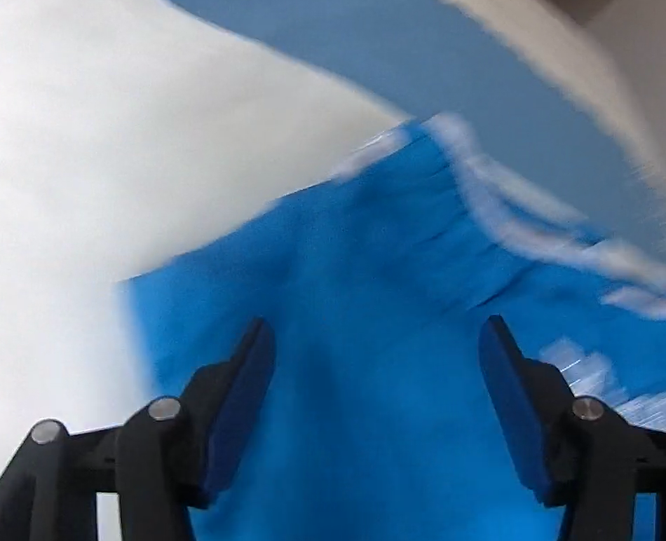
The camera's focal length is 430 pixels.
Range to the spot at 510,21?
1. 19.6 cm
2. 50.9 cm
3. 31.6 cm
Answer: 2. 50.9 cm
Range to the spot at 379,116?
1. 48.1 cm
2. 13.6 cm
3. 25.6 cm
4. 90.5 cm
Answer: 3. 25.6 cm
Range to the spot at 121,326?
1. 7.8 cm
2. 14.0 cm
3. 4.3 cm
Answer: 2. 14.0 cm
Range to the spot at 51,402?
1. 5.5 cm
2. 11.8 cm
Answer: 2. 11.8 cm
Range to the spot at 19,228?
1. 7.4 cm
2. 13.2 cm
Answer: 2. 13.2 cm
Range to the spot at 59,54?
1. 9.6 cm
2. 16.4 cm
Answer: 2. 16.4 cm
